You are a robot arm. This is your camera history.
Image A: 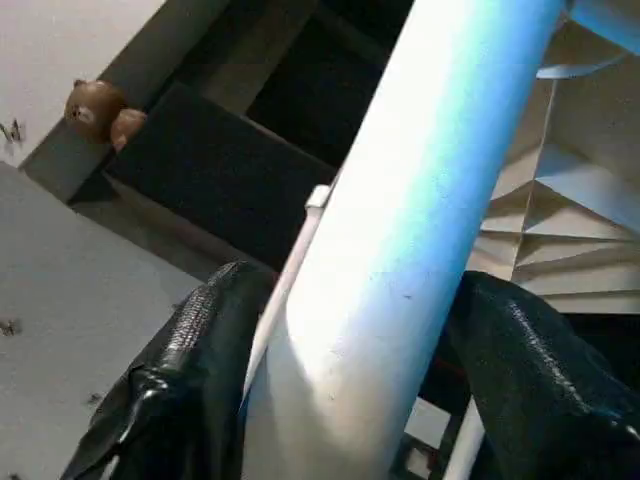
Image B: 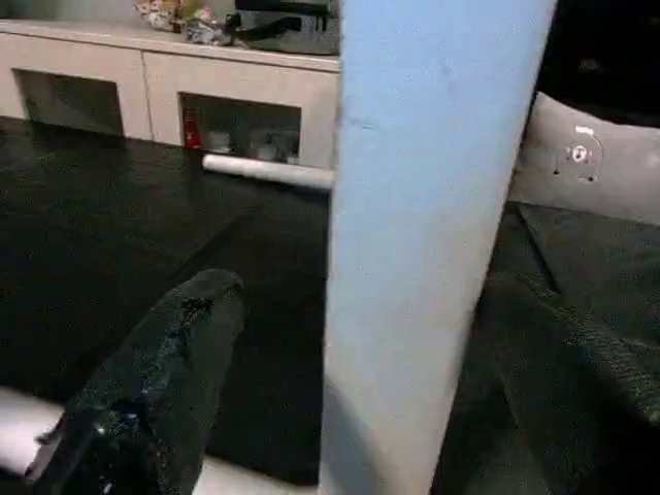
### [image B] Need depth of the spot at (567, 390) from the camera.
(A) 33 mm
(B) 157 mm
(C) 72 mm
(C)

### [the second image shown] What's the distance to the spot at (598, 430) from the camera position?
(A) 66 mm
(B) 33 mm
(A)

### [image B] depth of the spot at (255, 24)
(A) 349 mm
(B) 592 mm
(B)

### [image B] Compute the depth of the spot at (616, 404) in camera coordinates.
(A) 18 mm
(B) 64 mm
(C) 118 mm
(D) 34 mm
(B)

